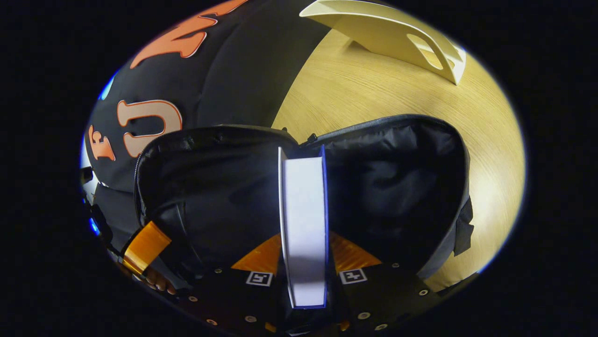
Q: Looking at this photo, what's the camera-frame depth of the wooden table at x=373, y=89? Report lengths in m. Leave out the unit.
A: 0.218
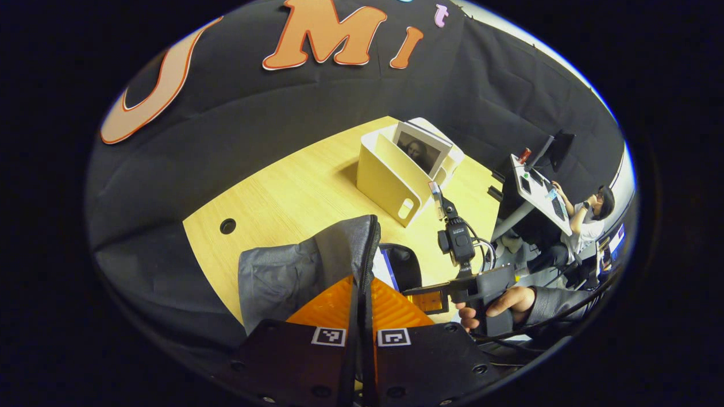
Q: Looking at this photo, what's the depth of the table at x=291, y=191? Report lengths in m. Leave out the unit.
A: 0.553
